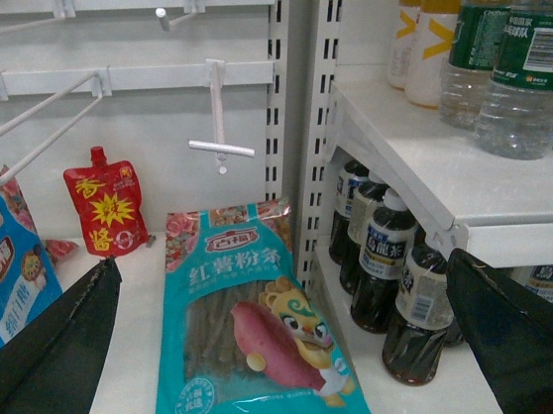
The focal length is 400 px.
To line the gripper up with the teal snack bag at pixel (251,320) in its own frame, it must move 27.7 centimeters down.
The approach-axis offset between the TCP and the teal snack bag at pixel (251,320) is 22.4 centimeters.
